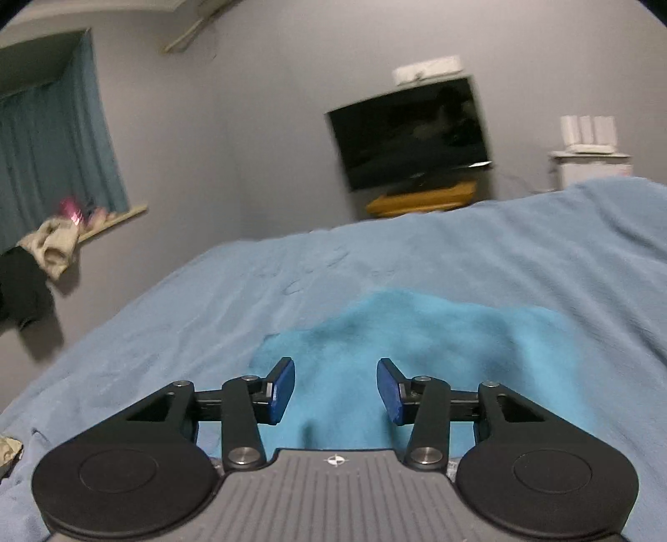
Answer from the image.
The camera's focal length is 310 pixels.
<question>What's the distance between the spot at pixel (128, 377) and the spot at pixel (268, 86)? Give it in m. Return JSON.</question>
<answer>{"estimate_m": 1.979}</answer>
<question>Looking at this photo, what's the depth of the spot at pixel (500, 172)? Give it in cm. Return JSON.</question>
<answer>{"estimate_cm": 145.3}</answer>
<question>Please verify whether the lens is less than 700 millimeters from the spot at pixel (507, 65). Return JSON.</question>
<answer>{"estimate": false}</answer>
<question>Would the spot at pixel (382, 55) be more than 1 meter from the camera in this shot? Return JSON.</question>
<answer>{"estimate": true}</answer>
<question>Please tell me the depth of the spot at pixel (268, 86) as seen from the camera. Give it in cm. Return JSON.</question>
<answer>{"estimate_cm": 171.4}</answer>
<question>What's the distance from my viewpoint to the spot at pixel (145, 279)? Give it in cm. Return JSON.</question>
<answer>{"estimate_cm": 169.2}</answer>
